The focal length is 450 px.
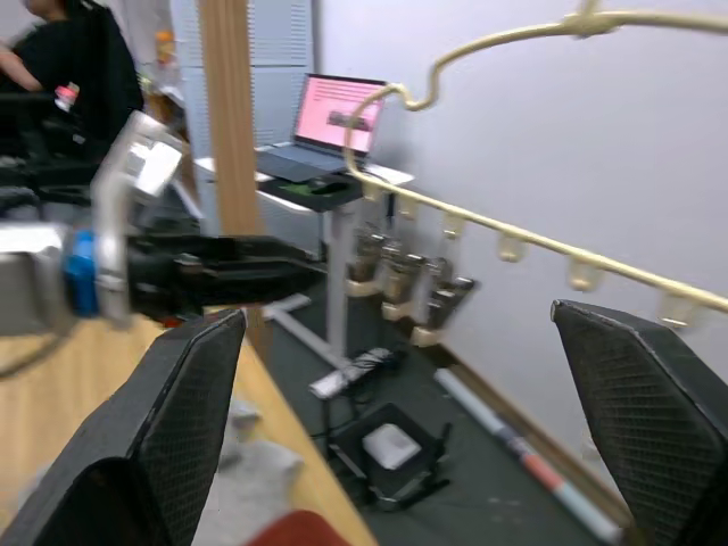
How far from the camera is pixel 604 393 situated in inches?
3.34

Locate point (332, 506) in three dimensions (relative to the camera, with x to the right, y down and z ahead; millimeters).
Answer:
(-26, 186, 350)

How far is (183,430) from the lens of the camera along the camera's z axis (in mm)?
70

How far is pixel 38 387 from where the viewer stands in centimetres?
42.8

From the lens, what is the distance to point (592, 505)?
101.7cm

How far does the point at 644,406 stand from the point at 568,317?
0.030 meters

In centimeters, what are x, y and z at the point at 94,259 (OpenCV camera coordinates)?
(-14.0, -0.6, 22.8)

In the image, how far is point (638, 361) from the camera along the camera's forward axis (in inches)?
2.95

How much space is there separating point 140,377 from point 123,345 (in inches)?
19.03

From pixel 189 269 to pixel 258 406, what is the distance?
238mm

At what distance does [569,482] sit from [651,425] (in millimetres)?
1193

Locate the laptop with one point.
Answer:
[337,117]

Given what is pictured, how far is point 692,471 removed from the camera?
63 mm

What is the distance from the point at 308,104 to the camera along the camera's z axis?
4.438ft

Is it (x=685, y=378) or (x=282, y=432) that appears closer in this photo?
(x=685, y=378)

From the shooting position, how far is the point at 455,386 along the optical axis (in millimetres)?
1326

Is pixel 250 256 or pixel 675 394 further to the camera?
pixel 250 256

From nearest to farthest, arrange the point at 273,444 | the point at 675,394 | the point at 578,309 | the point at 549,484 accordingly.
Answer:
the point at 675,394
the point at 578,309
the point at 273,444
the point at 549,484
